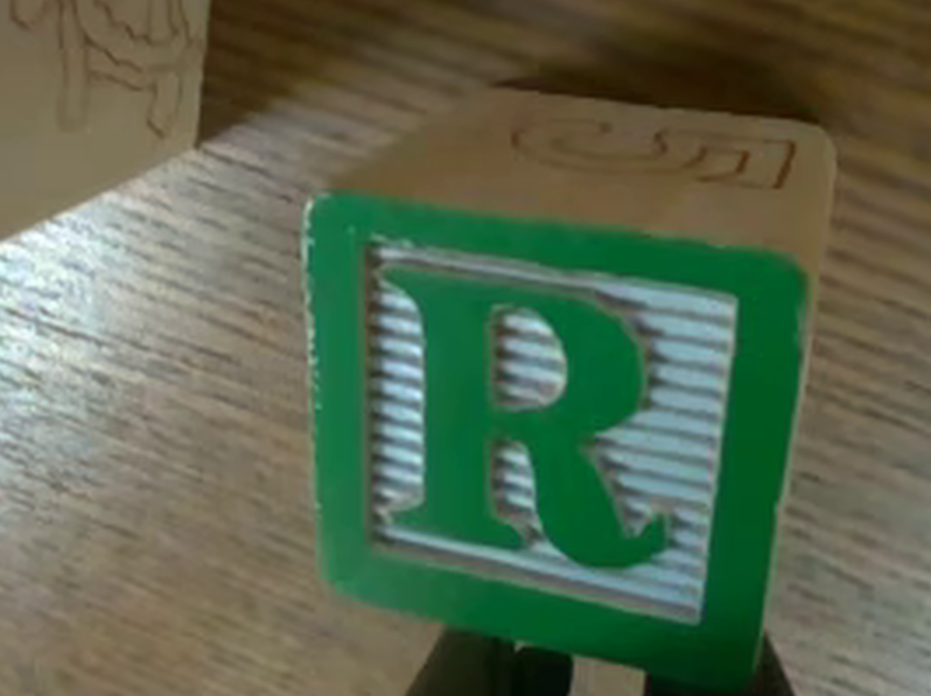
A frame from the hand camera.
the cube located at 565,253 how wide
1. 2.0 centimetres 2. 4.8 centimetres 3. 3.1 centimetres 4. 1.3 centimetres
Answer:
3
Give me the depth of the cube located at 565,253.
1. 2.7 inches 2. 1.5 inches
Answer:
1
